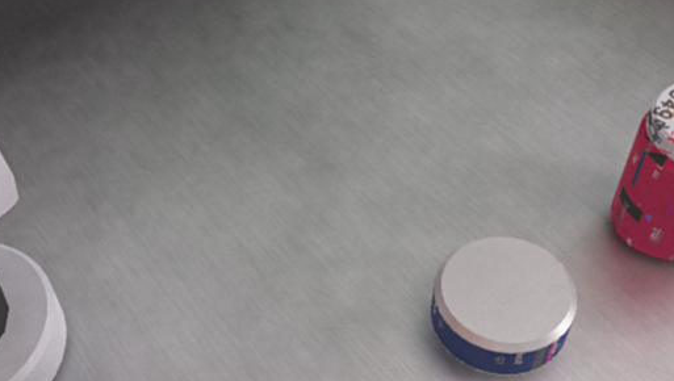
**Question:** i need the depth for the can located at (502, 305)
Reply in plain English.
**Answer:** Approximately 54.5 centimeters.

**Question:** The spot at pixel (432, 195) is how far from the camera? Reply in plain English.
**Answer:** Looks like 64.7 centimeters.

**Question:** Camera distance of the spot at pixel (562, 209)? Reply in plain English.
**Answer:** I'd say 63.8 centimeters.

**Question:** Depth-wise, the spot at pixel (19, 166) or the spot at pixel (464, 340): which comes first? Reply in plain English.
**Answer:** The nearer one is the spot at pixel (464, 340).

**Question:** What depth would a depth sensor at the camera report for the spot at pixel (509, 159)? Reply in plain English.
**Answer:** Somewhere near 66.9 centimeters.

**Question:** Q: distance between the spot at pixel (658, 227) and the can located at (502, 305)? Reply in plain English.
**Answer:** Somewhere around 11.9 centimeters.

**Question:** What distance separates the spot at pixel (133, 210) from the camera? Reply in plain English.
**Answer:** The camera is 64.0 centimeters from the spot at pixel (133, 210).

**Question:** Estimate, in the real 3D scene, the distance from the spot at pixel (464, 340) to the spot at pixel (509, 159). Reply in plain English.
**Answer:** About 17.9 centimeters.

